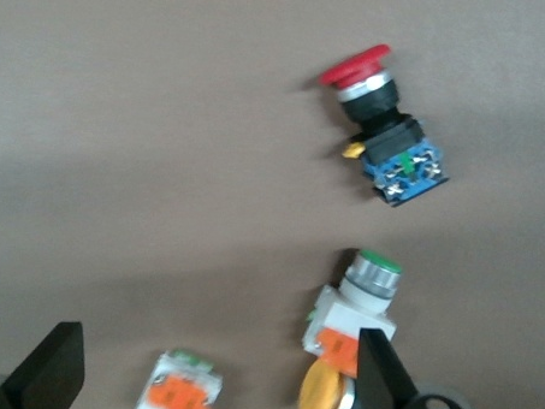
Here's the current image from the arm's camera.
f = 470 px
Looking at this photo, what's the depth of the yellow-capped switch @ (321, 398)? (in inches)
10.0 inches
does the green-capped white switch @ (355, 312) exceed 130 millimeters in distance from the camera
Yes
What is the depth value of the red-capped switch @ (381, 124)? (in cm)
23.6 centimeters
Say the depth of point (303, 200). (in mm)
264 millimeters
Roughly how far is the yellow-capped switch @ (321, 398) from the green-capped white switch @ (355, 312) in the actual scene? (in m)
0.050 meters
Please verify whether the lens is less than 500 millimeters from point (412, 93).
Yes
